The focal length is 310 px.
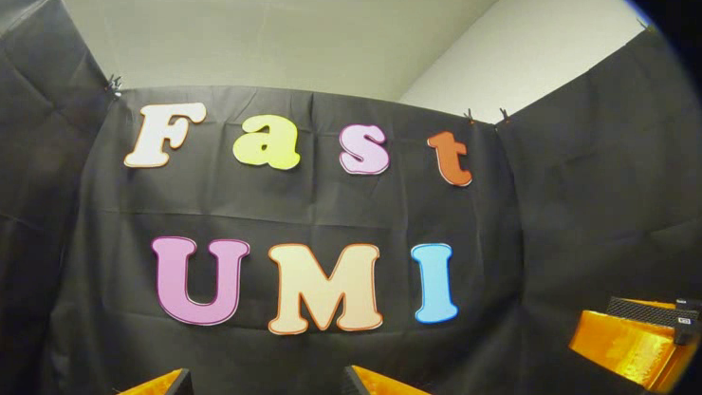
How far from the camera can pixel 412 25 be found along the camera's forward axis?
179.1 centimetres

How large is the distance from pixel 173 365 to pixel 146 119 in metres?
0.983

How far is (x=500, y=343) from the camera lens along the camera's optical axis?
780mm

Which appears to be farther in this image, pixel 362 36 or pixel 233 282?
pixel 362 36

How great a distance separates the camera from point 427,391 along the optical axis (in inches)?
30.21

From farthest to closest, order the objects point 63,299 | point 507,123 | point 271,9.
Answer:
point 271,9 > point 507,123 > point 63,299

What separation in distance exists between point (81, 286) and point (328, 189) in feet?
2.867

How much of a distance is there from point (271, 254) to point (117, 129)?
2.654 ft

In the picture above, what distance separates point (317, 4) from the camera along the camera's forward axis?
1599 mm

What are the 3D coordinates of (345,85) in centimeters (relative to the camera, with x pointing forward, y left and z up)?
(241.4, -0.5, 107.4)

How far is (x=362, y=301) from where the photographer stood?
797 millimetres

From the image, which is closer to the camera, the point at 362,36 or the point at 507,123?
the point at 507,123

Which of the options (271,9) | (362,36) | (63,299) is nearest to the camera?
(63,299)

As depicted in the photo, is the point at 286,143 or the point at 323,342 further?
the point at 286,143

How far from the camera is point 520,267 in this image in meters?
0.872

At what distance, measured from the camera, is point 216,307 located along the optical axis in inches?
27.51

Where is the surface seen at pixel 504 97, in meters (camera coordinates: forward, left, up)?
(1.428, -0.884, 0.627)

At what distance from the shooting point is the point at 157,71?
1.901m

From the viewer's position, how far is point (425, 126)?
1148 mm

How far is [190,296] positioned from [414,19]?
223.4cm

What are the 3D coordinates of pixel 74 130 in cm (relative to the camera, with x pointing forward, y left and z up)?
(64.0, 85.8, 28.6)

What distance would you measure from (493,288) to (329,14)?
6.497 feet

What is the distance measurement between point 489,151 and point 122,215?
1.350 m
